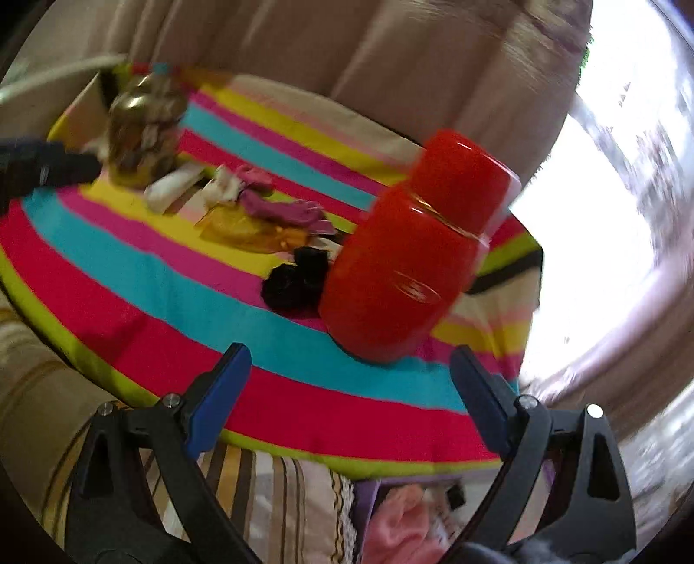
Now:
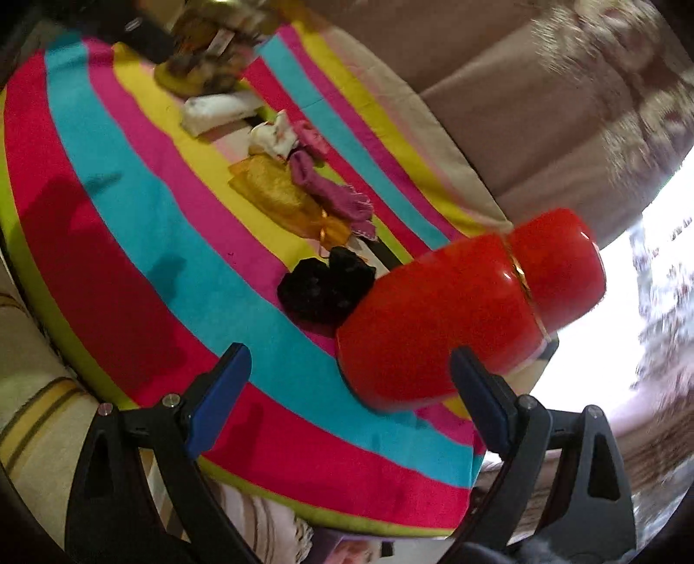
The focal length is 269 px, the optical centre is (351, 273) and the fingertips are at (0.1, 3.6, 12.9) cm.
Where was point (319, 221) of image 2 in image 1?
[278, 235]
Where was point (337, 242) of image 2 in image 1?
[297, 245]
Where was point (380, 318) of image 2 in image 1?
[343, 286]
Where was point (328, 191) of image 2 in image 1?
[277, 211]
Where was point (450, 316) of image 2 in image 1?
[393, 259]
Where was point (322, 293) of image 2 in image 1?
[294, 285]
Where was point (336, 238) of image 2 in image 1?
[296, 243]
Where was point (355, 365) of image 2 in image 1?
[341, 330]
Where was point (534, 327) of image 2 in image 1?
[461, 238]
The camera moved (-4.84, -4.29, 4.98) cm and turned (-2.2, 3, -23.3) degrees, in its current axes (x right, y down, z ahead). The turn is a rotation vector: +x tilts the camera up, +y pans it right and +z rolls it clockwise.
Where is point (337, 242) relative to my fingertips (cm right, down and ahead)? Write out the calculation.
In image 1: (297, 245)
Lens distortion: small
With the camera's turn undone = (297, 245) rotated by (2.2, -3, 23.3) degrees = (300, 212)
Disparity in x = 300 - 337 = -37 px
Pixels from centre = 300 - 351 = -51 px
Depth = (focal length * move right - pixels from centre * move ahead) / disparity = (269 * (-4.84) - (-51) * 4.98) / (-37) = (-1301.96 - (-253.98)) / (-37) = -1047.98 / (-37) = 28.3 cm
Right of the camera = (x - centre x) * depth / focal length = (337 - 351) * 28.3 / 269 = -1.5 cm
Down from the camera = (y - centre y) * depth / focal length = (242 - 273) * 28.3 / 269 = -3.3 cm
Offset = (right, down, depth) - fingertips = (-1.5, -3.3, 28.3) - (0.1, 3.6, 12.9) = (-1.6, -6.9, 15.4) cm
Between the fingers? no
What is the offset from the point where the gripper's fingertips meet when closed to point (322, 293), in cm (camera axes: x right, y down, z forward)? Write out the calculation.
In image 1: (294, 285)
Lens distortion: small
With the camera's turn undone = (294, 285) rotated by (2.2, -3, 23.3) degrees = (281, 248)
Disparity in y = 248 - 293 = -45 px
Pixels from centre = 248 - 273 = -25 px
Depth = (focal length * move down - pixels from centre * move ahead) / disparity = (269 * (-4.29) - (-25) * 4.98) / (-45) = (-1154.01 - (-124.5)) / (-45) = -1029.51 / (-45) = 22.9 cm
Right of the camera = (x - centre x) * depth / focal length = (322 - 351) * 22.9 / 269 = -2.5 cm
Down from the camera = (y - centre y) * depth / focal length = (293 - 273) * 22.9 / 269 = 1.7 cm
Offset = (right, down, depth) - fingertips = (-2.5, 1.7, 22.9) - (0.1, 3.6, 12.9) = (-2.6, -1.9, 10.0) cm
Between the fingers? no
